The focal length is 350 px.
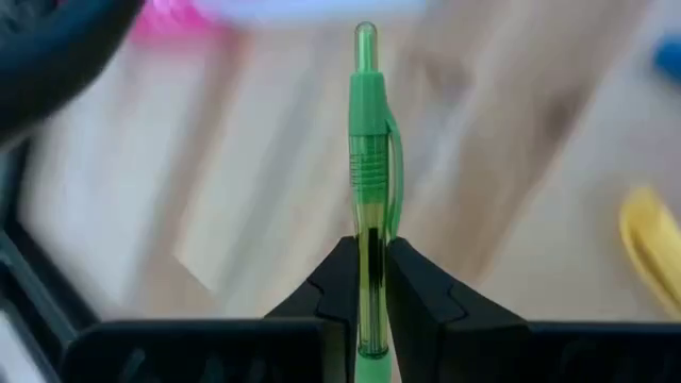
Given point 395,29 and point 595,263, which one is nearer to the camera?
point 595,263

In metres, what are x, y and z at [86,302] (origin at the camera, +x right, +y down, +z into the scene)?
(-0.227, 0.095, 0.303)

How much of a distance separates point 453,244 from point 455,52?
0.086m

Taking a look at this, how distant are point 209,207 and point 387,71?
143 mm

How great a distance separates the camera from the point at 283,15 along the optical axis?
16.5 cm

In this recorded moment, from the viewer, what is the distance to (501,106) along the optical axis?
145 millimetres

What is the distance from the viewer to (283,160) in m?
0.198

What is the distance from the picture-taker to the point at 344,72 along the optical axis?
179 millimetres

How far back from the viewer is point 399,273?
0.279 feet

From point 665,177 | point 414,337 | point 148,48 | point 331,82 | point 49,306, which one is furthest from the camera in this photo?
point 49,306

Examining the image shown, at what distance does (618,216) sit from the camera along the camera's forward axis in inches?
5.00

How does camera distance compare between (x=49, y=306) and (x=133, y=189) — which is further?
(x=49, y=306)

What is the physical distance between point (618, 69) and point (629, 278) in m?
0.077

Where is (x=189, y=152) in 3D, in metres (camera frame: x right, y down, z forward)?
(-0.105, -0.029, 0.236)

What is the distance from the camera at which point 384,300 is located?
0.331 feet

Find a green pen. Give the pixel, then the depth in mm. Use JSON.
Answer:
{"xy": [370, 138], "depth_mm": 92}

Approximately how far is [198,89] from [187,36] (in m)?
0.039

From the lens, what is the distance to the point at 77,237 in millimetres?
309
